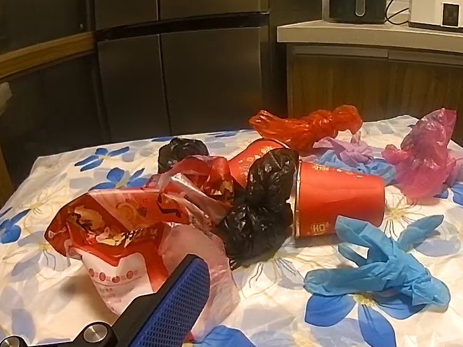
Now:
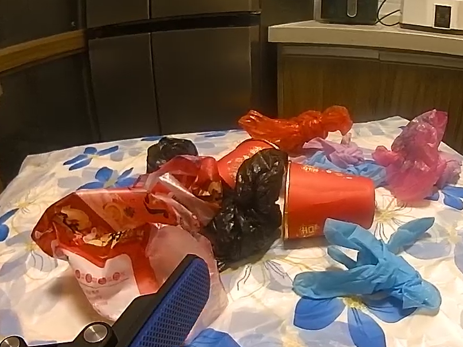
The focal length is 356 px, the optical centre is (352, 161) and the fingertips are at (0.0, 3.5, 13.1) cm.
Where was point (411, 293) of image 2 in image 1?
[420, 290]
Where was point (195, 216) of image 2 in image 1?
[207, 215]
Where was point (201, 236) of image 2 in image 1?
[213, 235]
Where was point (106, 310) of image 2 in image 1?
[119, 307]
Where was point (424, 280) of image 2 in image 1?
[433, 277]
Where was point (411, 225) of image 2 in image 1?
[421, 223]
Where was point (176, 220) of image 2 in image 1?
[189, 219]
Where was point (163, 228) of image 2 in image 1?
[176, 227]
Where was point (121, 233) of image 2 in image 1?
[135, 232]
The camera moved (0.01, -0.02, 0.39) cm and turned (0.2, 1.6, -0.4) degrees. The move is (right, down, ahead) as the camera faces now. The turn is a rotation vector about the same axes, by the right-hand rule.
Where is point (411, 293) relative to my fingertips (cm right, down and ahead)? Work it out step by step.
Match in image 1: (420, 290)
Lens distortion: small
With the camera's turn undone = (420, 290) rotated by (-0.2, -1.6, 0.4) degrees = (409, 291)
Disparity in x = 409 − 411 = -2 px, too small to triangulate
Depth ≈ 26.4 cm
Right of the camera ≈ 4.6 cm
Down from the camera ≈ 10.4 cm
Offset = (right, down, depth) − fingertips = (4.6, 10.4, 26.4) − (0.0, 3.5, 13.1) = (4.6, 6.9, 13.3) cm
Between the fingers? no
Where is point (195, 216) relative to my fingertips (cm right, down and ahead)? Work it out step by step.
Match in image 1: (207, 215)
Lens distortion: too large to triangulate
Depth ≈ 29.6 cm
Right of the camera ≈ -14.2 cm
Down from the camera ≈ 5.0 cm
Offset = (right, down, depth) − fingertips = (-14.2, 5.0, 29.6) − (0.0, 3.5, 13.1) = (-14.2, 1.5, 16.5) cm
Between the fingers? no
